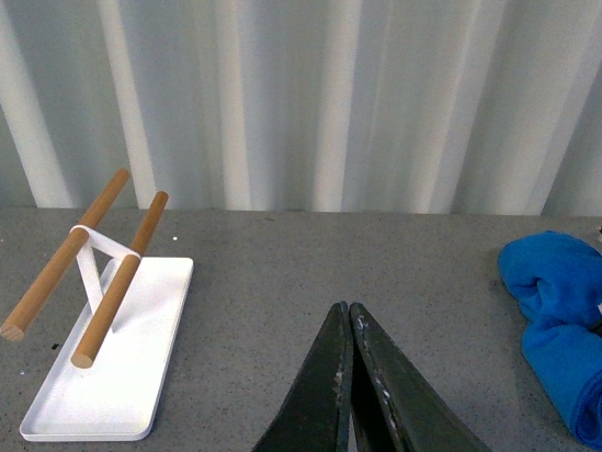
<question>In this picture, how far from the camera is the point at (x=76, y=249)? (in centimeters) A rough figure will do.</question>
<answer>37 centimeters.</answer>
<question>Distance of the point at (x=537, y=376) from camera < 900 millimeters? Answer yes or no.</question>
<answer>Yes.</answer>
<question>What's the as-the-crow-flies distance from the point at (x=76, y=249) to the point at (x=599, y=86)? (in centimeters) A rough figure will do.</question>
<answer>70 centimeters.</answer>
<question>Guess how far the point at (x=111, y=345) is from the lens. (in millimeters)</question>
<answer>446 millimeters.</answer>
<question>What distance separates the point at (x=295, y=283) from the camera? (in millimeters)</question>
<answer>545 millimeters.</answer>
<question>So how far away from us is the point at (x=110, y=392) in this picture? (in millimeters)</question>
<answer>398 millimeters.</answer>
